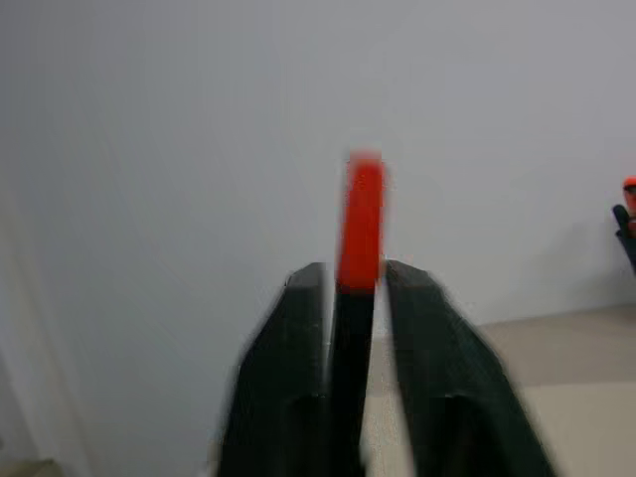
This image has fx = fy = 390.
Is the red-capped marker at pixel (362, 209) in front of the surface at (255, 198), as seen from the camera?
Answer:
Yes.
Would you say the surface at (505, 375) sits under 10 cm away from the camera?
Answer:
Yes.
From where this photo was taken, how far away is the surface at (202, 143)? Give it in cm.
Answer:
80.9 cm.
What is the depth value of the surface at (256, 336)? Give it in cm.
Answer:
7.2 cm.
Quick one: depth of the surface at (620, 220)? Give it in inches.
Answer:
17.0 in.
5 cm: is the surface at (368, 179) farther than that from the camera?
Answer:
Yes.
